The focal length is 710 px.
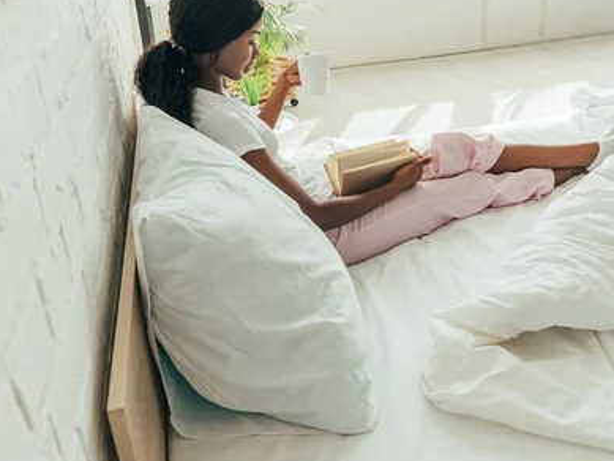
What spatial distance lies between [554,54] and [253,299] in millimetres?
3559

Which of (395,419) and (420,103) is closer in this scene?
(395,419)

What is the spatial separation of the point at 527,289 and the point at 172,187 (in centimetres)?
57

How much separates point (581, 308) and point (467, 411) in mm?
258

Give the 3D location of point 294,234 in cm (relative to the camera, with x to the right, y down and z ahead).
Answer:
(-2, 1, 112)

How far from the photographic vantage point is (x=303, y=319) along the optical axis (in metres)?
1.03

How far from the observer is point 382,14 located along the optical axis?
404cm

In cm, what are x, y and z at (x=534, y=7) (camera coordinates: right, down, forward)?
(135, -133, 421)

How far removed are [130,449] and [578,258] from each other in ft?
2.63

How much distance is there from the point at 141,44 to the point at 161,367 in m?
2.18

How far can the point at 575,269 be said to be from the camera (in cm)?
118

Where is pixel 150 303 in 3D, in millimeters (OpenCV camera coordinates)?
(-215, 101, 977)

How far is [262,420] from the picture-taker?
1059 mm

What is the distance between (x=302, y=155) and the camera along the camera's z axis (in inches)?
76.1

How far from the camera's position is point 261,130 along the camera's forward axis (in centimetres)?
157

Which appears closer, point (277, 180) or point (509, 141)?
point (277, 180)

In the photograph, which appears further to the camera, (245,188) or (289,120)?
(289,120)

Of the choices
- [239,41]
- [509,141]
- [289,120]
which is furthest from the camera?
[289,120]

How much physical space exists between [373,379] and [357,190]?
61 centimetres

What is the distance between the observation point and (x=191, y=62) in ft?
5.25

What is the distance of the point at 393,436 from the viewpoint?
3.35 ft

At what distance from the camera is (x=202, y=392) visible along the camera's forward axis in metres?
1.03

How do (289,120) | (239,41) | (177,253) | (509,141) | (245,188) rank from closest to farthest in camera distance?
(177,253) < (245,188) < (239,41) < (509,141) < (289,120)
